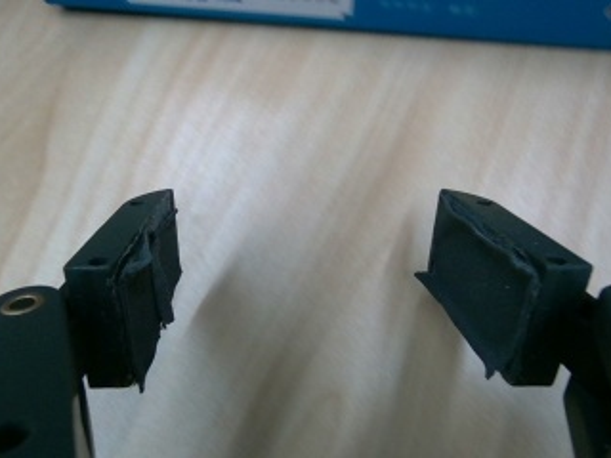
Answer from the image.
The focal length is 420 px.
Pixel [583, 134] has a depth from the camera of 12 cm.
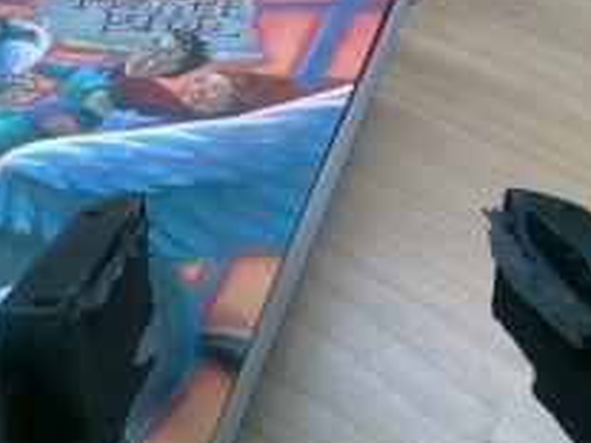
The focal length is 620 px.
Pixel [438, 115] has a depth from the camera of 23 cm.
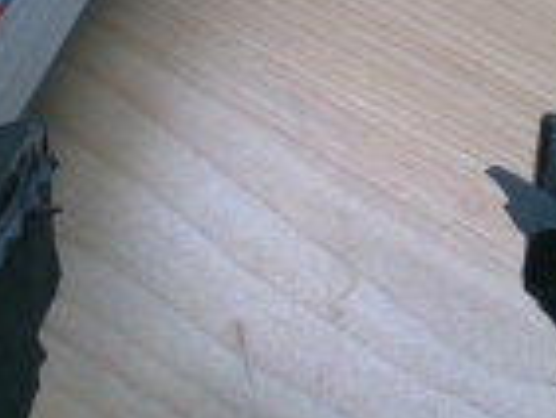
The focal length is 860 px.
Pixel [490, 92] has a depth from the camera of 18 cm.
